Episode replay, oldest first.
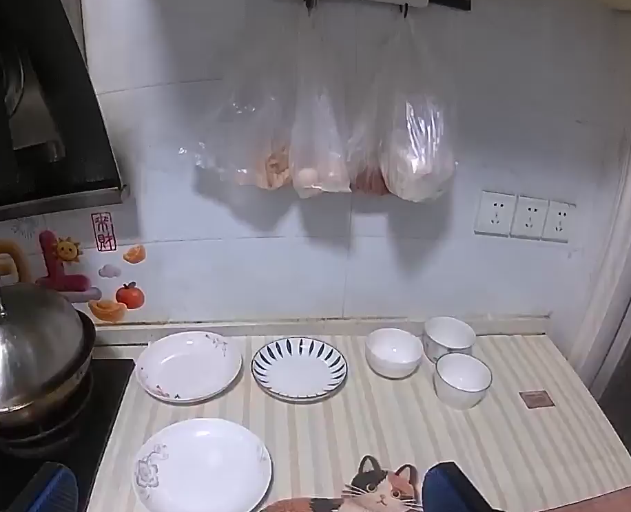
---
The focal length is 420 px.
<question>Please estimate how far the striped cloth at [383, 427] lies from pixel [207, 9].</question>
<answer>about 740 mm</answer>
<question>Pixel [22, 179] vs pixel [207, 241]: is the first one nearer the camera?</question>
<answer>yep</answer>
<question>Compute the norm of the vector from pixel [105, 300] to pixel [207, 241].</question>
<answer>about 256 mm</answer>
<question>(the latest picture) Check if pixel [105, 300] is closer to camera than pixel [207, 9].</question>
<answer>nope</answer>
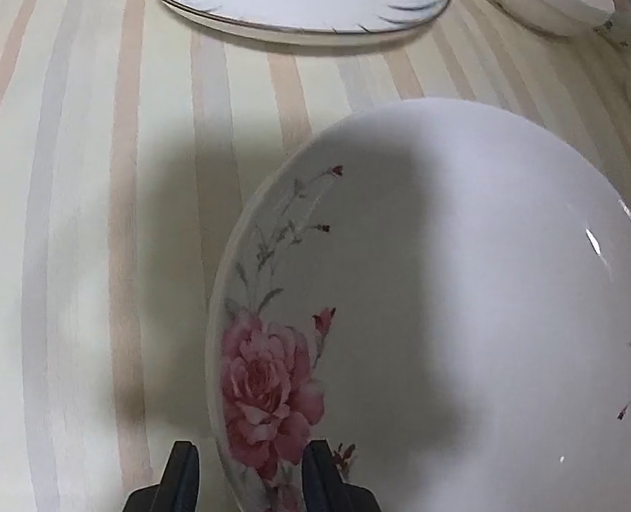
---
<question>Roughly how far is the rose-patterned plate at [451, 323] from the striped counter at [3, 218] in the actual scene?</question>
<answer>about 195 mm</answer>
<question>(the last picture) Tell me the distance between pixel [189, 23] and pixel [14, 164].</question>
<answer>about 120 mm</answer>
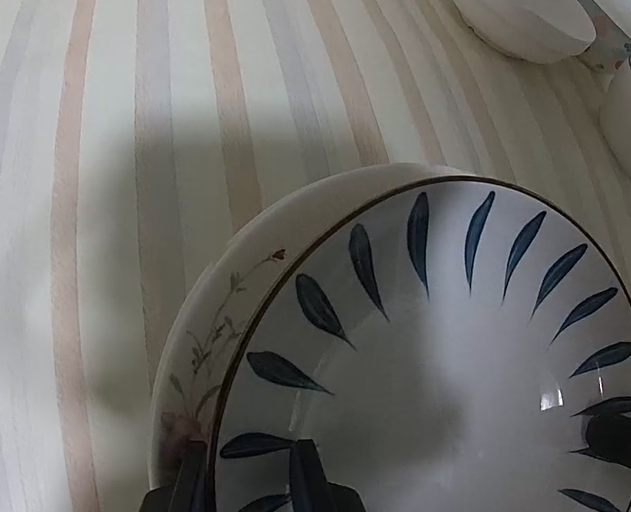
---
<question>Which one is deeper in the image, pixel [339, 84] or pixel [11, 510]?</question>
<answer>pixel [339, 84]</answer>
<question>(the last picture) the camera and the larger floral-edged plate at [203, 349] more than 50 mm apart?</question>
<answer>yep</answer>
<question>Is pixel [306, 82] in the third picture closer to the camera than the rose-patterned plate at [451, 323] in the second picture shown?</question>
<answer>nope</answer>
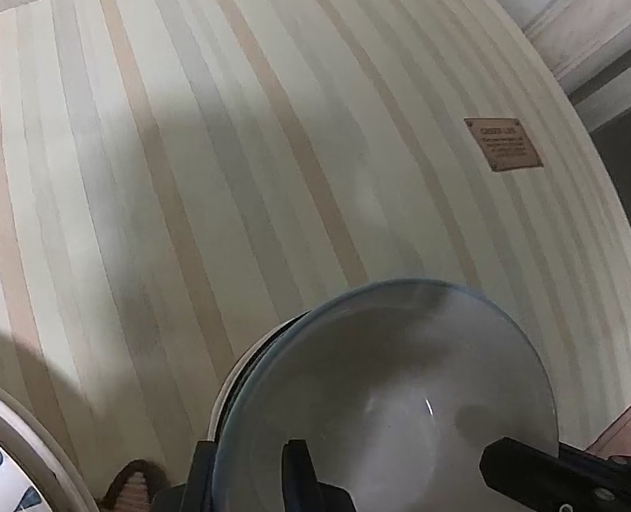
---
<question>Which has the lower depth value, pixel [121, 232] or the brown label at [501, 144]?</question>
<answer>pixel [121, 232]</answer>
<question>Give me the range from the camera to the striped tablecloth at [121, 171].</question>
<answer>about 209 mm</answer>
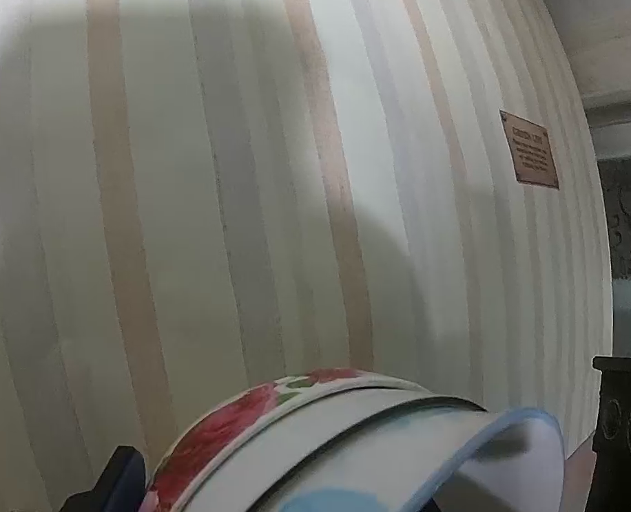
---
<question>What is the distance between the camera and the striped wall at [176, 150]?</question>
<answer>about 128 mm</answer>
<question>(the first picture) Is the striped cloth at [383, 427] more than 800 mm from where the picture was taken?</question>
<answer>nope</answer>
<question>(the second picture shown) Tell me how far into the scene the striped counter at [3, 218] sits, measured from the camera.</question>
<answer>about 155 mm</answer>
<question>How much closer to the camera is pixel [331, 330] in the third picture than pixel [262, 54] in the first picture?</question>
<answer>483 mm</answer>
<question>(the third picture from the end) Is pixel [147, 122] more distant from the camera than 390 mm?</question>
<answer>nope</answer>
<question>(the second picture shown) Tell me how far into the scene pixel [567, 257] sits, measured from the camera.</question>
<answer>about 163 mm</answer>
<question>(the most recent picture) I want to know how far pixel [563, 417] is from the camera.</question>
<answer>about 270 mm</answer>
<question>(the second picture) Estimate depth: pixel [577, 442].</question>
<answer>about 139 mm</answer>
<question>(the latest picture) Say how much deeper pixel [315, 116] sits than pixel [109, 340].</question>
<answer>about 48 mm</answer>
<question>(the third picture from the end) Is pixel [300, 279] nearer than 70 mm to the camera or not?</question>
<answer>nope</answer>
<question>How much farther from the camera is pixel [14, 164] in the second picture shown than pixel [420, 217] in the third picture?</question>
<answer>26 mm</answer>
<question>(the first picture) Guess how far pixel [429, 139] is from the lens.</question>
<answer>about 590 mm</answer>
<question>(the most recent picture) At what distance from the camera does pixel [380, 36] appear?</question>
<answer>about 187 mm</answer>
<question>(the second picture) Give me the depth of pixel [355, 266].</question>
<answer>about 141 mm</answer>
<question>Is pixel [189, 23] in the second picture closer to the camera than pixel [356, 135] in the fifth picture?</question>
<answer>nope</answer>
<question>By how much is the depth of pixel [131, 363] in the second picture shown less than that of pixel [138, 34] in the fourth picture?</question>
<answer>99 mm</answer>
